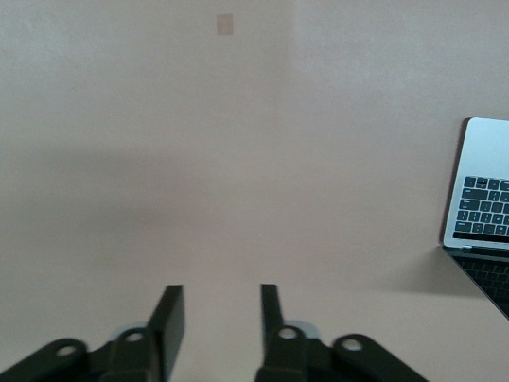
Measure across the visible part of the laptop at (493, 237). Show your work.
True size: about 26.8 cm
Endpoints: (493, 119), (493, 302)
Size in pixels = 302 - 119 = 183 px
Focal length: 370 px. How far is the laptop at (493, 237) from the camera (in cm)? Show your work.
Depth = focal length * true size / size in pixels = 370 * 26.8 / 183 = 54.2 cm
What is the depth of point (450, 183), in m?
0.58
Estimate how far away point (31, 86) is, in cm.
56.2
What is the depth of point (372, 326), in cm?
62.7
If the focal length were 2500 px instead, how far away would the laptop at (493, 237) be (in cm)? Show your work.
Depth = focal length * true size / size in pixels = 2500 * 26.8 / 183 = 366.1 cm
